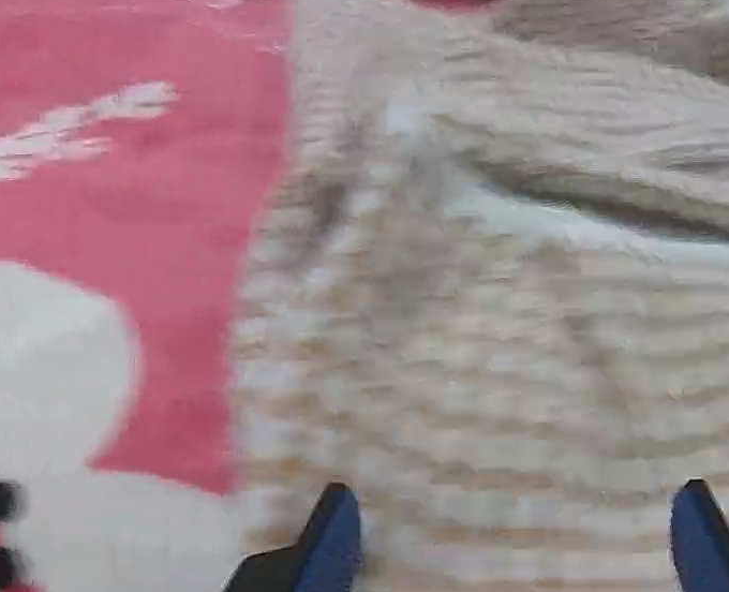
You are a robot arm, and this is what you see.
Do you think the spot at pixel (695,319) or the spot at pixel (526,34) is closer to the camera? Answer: the spot at pixel (695,319)
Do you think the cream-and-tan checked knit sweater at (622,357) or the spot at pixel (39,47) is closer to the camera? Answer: the cream-and-tan checked knit sweater at (622,357)
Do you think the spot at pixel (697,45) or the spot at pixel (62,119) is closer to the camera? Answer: the spot at pixel (62,119)
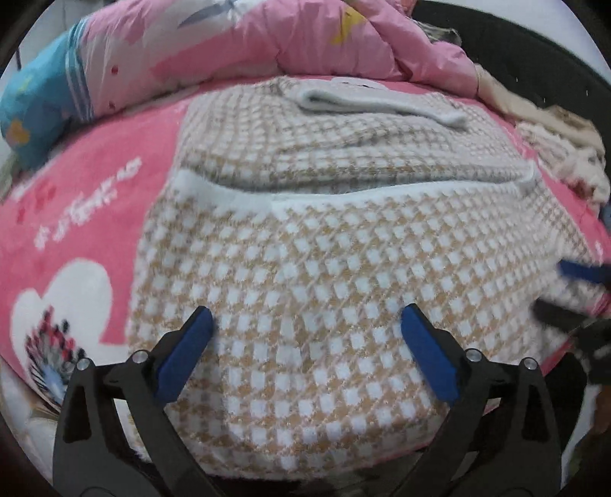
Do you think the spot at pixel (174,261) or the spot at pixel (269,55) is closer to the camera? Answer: the spot at pixel (174,261)
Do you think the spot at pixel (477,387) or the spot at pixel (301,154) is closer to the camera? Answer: the spot at pixel (477,387)
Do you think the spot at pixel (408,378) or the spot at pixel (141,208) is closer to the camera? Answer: the spot at pixel (408,378)
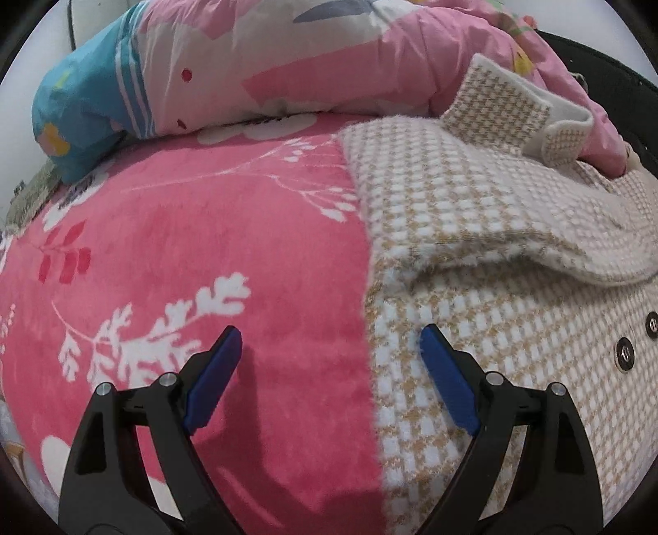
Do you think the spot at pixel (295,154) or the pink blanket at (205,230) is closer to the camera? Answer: the pink blanket at (205,230)
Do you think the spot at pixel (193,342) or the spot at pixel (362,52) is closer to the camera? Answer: the spot at pixel (193,342)
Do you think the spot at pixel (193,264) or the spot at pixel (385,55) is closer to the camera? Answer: the spot at pixel (193,264)
